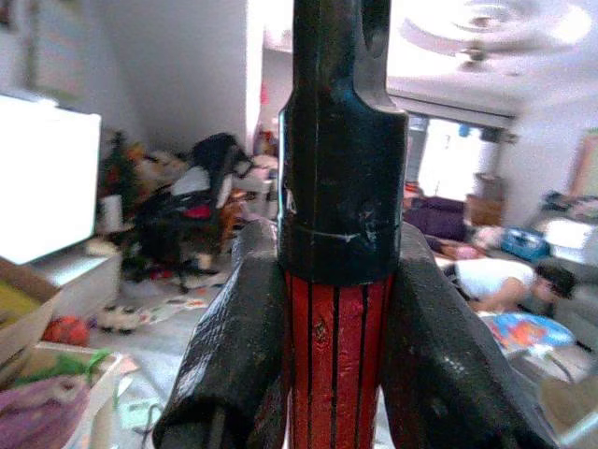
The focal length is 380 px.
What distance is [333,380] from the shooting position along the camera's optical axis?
0.08 m

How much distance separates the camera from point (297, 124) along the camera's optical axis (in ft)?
0.20

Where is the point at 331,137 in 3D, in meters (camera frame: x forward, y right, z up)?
(0.061, 0.005, 0.014)

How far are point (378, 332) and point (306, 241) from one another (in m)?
0.02

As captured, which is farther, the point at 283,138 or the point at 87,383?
the point at 87,383

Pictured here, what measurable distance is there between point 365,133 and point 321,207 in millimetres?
14

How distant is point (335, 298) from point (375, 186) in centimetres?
2.1

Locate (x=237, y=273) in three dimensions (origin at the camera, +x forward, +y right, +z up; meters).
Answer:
(0.073, -0.012, -0.010)

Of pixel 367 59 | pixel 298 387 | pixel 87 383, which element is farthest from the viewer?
pixel 87 383

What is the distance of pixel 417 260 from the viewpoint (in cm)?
7.0

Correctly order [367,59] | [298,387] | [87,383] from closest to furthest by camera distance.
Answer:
[367,59] → [298,387] → [87,383]

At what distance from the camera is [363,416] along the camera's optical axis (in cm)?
8.0

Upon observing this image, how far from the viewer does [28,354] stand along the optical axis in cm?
89.5

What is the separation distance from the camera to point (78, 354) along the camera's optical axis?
939 millimetres

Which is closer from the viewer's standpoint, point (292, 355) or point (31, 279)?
point (292, 355)

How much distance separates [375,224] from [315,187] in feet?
0.04

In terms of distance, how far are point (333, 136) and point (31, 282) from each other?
1.06 metres

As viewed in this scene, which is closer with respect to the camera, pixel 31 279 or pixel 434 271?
pixel 434 271

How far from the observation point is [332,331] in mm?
71

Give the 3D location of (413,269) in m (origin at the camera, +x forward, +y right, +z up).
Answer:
(0.068, 0.020, -0.008)

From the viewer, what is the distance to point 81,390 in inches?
29.49

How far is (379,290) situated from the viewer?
0.07 metres
